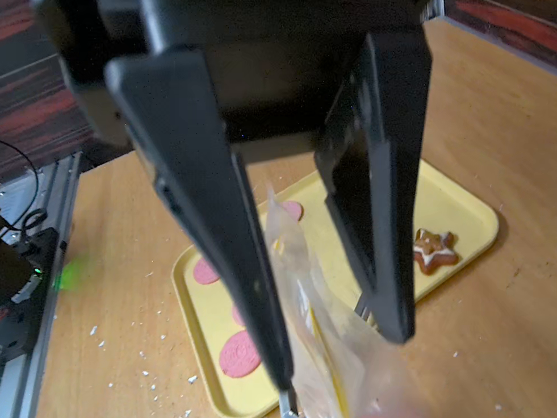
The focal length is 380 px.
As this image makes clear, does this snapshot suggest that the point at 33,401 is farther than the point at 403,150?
Yes

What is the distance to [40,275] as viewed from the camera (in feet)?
1.748

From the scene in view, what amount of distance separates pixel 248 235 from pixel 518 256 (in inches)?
12.46

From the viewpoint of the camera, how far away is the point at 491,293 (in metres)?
0.303

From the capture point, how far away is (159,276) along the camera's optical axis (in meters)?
0.473

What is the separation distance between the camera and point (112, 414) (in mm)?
364

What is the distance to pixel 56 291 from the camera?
52.4cm

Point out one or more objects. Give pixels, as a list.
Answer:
- resealable bag (311,311)

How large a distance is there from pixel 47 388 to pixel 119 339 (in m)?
0.076

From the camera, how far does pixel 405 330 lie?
0.380ft

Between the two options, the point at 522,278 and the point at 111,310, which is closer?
the point at 522,278

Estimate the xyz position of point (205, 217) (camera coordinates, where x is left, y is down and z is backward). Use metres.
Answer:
(0.016, 0.002, -0.097)

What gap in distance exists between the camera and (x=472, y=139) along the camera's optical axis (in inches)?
17.48

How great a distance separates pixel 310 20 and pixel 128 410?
364mm

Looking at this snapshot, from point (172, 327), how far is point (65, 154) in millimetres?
506

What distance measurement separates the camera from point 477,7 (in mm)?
612

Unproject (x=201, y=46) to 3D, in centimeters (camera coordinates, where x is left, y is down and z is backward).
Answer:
(1.7, -3.6, -9.9)

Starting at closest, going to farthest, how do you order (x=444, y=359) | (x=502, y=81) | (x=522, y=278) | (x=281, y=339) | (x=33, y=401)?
(x=281, y=339)
(x=444, y=359)
(x=522, y=278)
(x=33, y=401)
(x=502, y=81)
